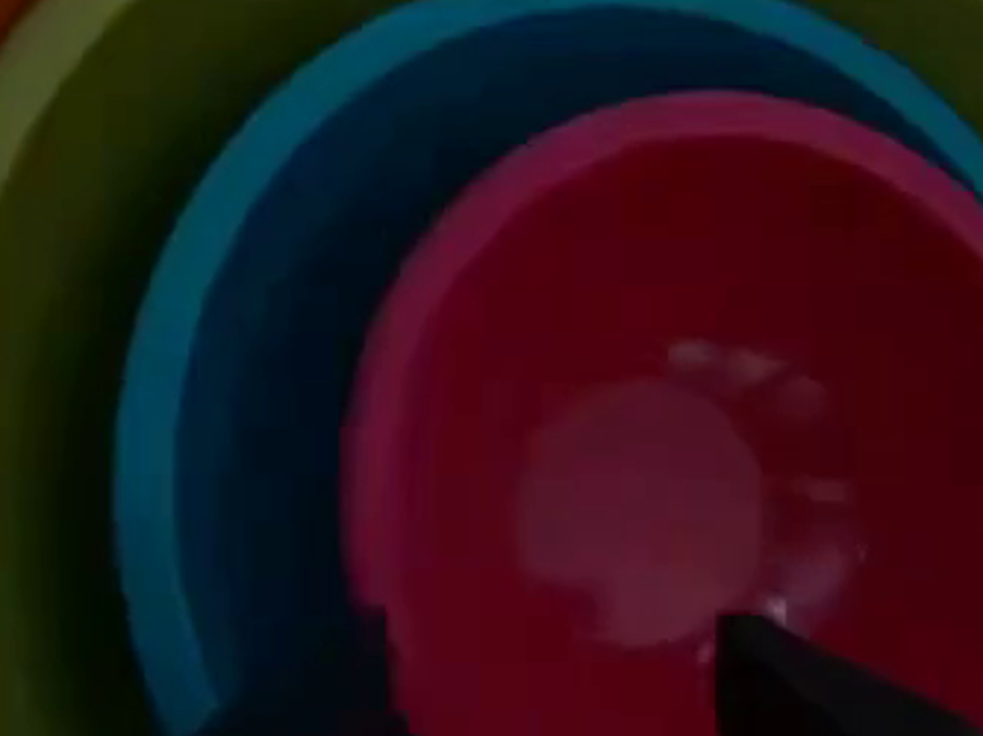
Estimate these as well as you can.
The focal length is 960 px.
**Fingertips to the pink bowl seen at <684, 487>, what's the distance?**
I'd put it at 6.7 cm.

